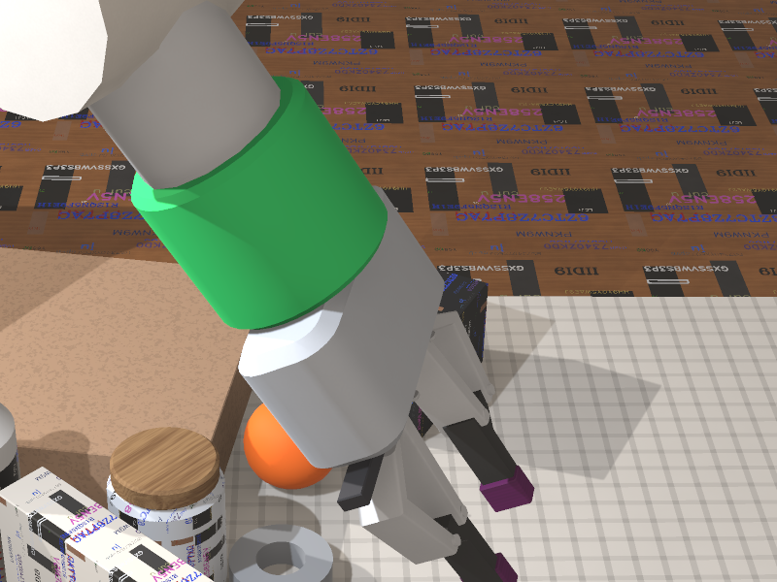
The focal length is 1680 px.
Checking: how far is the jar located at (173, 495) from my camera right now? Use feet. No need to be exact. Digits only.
3
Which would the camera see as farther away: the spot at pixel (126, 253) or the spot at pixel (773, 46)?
spot at pixel (773, 46)
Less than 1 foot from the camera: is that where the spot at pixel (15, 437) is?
no
